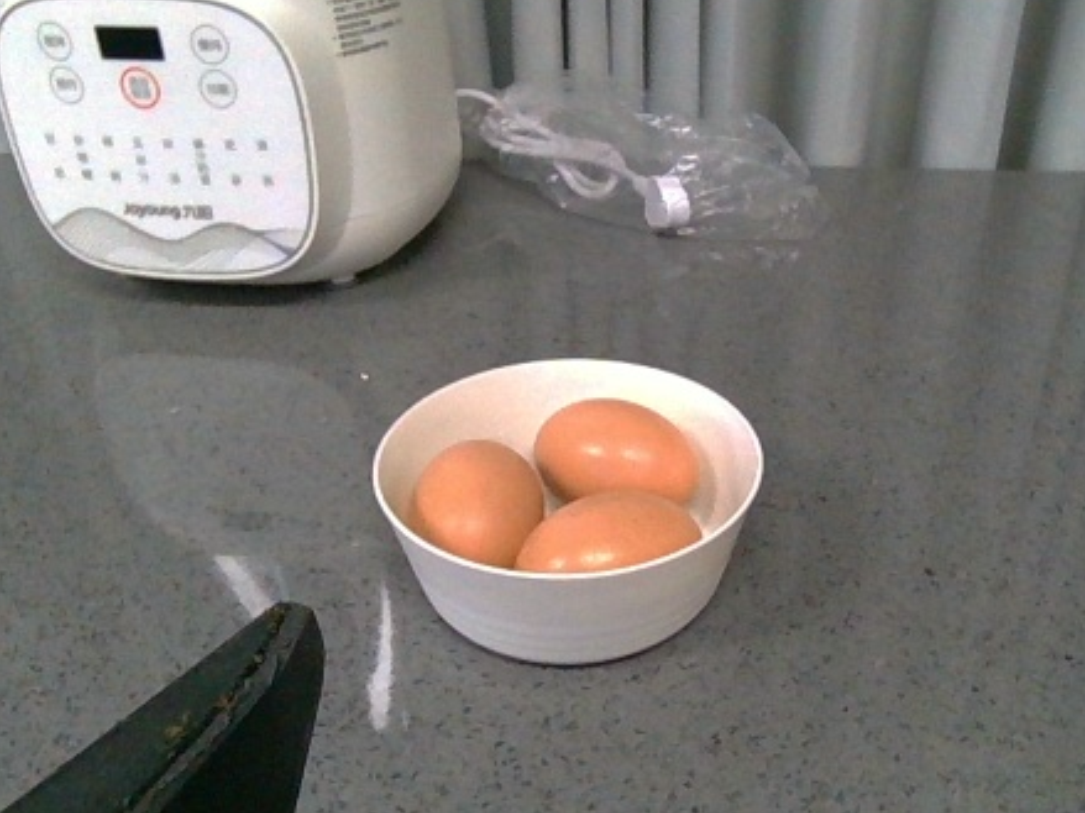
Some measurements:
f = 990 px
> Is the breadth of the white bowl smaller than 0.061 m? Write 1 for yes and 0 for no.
0
